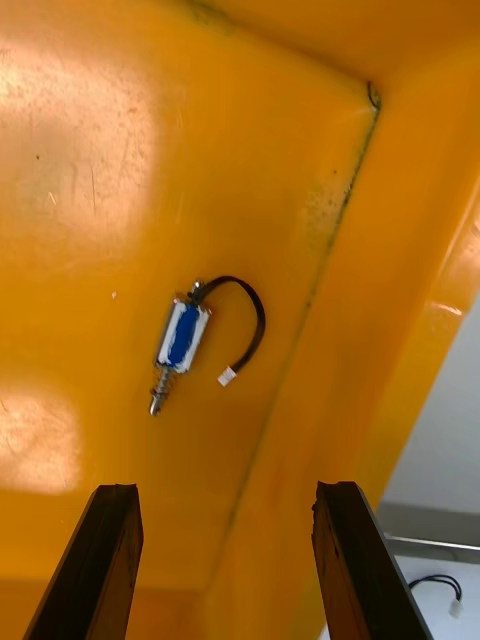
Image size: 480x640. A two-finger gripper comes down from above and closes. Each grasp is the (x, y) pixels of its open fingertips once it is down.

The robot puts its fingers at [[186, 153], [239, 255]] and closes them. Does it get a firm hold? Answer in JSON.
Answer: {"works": false, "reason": "misses"}

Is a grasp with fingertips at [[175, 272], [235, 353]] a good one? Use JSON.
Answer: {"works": false, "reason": "slips"}

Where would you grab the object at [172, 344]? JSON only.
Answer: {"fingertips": [[129, 333], [211, 362]]}

